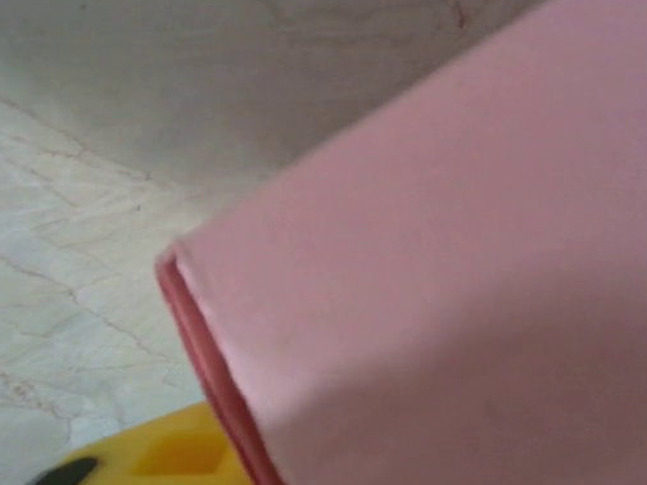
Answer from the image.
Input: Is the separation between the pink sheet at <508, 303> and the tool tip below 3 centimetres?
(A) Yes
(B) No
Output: B
